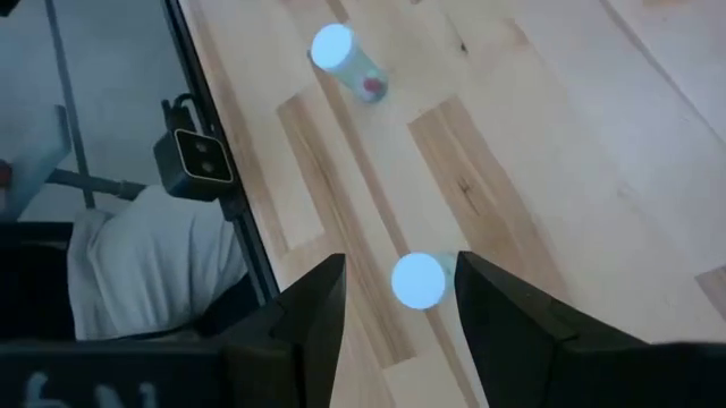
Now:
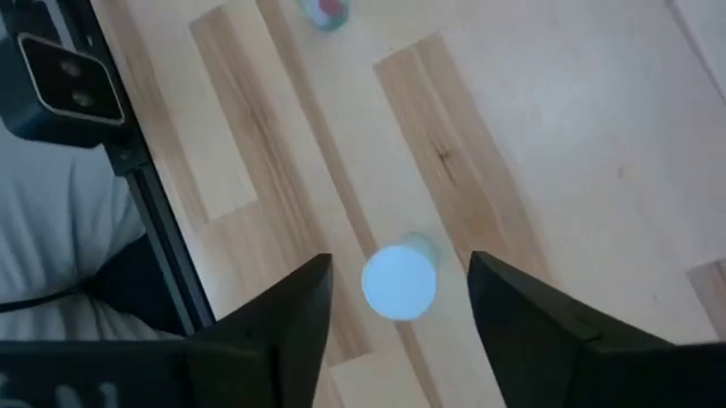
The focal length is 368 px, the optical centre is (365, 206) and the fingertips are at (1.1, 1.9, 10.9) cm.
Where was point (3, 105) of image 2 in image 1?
[164, 175]
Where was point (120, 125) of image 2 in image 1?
[231, 182]
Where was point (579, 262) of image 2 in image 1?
[590, 271]
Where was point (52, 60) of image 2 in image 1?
[192, 143]
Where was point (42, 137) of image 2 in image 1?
[184, 195]
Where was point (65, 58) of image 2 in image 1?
[198, 141]
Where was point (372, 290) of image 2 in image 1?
[399, 287]
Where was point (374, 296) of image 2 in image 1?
[400, 291]
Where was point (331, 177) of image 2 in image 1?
[378, 209]
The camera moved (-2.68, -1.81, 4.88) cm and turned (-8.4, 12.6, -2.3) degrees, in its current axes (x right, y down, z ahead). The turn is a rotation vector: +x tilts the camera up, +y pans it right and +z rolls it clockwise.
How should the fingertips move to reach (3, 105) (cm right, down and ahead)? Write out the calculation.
Match in image 1: (164, 175)
Lens distortion: small
Corrected for the turn = (164, 175) rotated by (8.4, -12.6, 2.3) degrees = (37, 98)
Parallax in x = 37 − 3 = 34 px
Pixels from centre = 37 − 365 = -328 px
Depth = (focal length × move right − pixels from centre × move ahead) / parallax = (368 × (-2.68) − (-328) × 4.88) / 34 = (-986.24 − (-1600.64)) / 34 = 614.4 / 34 = 18.1 cm
Right of the camera ≈ -18.0 cm
Down from the camera ≈ -5.0 cm
From the fingertips = (right, down, depth) − fingertips = (-18.0, -5.0, 18.1) − (1.1, 1.9, 10.9) = (-19.1, -6.9, 7.2) cm
Is that point where the fingertips would close? no
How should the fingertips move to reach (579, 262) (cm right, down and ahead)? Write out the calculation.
Match in image 1: (590, 271)
Lens distortion: small
Corrected for the turn = (590, 271) rotated by (8.4, -12.6, 2.3) degrees = (487, 219)
Parallax in x = 487 − 579 = -92 px
Pixels from centre = 487 − 365 = 122 px
Depth = (focal length × move right − pixels from centre × move ahead) / parallax = (368 × (-2.68) − 122 × 4.88) / (-92) = (-986.24 − 595.36) / (-92) = -1581.6 / (-92) = 17.2 cm
Right of the camera = (x − centre x) × depth / focal length = (579 − 365) × 17.2 / 368 = 10.0 cm
Down from the camera = (y − centre y) × depth / focal length = (262 − 206) × 17.2 / 368 = 2.6 cm
From the fingertips = (right, down, depth) − fingertips = (10.0, 2.6, 17.2) − (1.1, 1.9, 10.9) = (8.9, 0.7, 6.3) cm
Is that point where the fingertips would close? no
